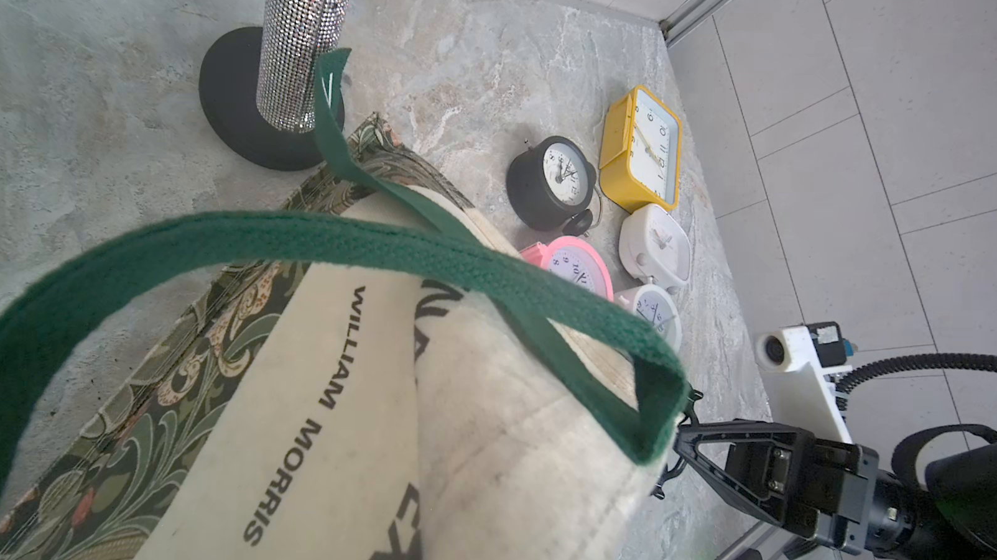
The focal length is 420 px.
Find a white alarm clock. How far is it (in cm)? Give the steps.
Pixel: (652, 246)
Edges: (627, 218), (685, 284)
Size in pixels = √((685 − 627)² + (284 − 218)²) = 88 px
Real size ≈ 10.9 cm
Distance from the camera = focal length × real size ÷ size in pixels = 420 × 10.9 ÷ 88 = 52.0 cm
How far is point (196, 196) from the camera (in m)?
0.307
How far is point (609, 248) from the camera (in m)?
0.525
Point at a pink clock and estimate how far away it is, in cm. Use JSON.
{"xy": [565, 257], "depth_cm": 45.4}
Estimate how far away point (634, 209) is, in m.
0.552
